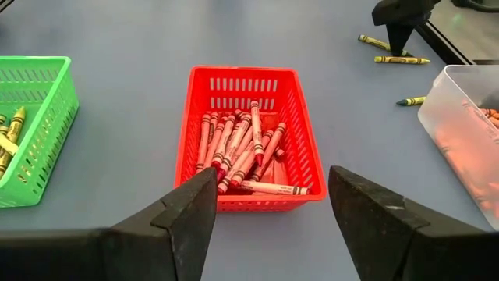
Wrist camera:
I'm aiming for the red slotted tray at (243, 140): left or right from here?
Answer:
To line up with the red slotted tray at (243, 140), the gripper must shift left.
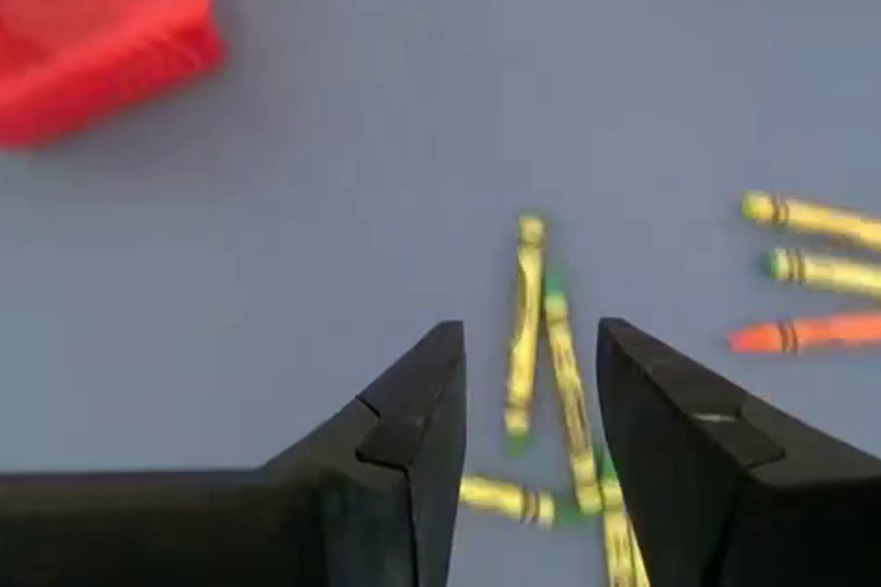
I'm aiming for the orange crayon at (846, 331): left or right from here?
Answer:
To line up with the orange crayon at (846, 331), the gripper must shift right.
